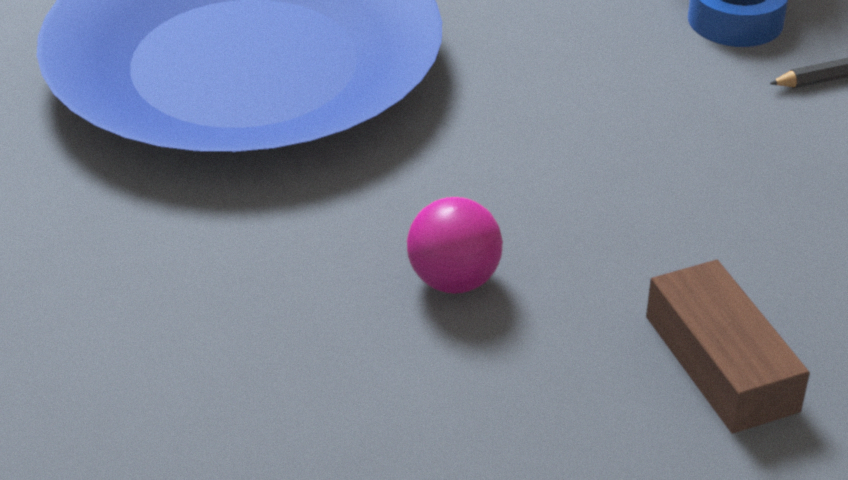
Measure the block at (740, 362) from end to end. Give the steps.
Real size ~ 7.3 cm
Opposite edges: (673, 271), (781, 417)
Size in pixels = sqrt((781 - 673)**2 + (417 - 271)**2) = 182 px
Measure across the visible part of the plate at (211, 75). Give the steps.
Real size ~ 18.0 cm
Opposite edges: (42, 75), (424, 75)
Size in pixels = 424 - 42 = 382 px
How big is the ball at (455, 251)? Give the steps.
Real size ~ 3.9 cm
Opposite edges: (455, 197), (455, 292)
Size in pixels = 292 - 197 = 95 px
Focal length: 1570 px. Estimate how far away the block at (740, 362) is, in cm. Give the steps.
Distance from the camera = focal length * real size / size in pixels = 1570 * 7.3 / 182 = 63.0 cm
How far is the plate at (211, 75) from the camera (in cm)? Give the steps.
Distance from the camera = focal length * real size / size in pixels = 1570 * 18.0 / 382 = 74.0 cm
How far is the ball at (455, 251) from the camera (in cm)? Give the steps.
Distance from the camera = focal length * real size / size in pixels = 1570 * 3.9 / 95 = 64.5 cm
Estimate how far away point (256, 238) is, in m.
0.69
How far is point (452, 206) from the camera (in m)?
0.64
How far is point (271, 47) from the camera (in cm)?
79.3
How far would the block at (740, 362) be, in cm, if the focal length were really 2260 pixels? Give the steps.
Distance from the camera = focal length * real size / size in pixels = 2260 * 7.3 / 182 = 90.6 cm
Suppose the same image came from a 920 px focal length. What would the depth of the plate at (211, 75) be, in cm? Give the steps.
Distance from the camera = focal length * real size / size in pixels = 920 * 18.0 / 382 = 43.4 cm
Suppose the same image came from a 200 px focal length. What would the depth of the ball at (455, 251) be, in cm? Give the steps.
Distance from the camera = focal length * real size / size in pixels = 200 * 3.9 / 95 = 8.2 cm
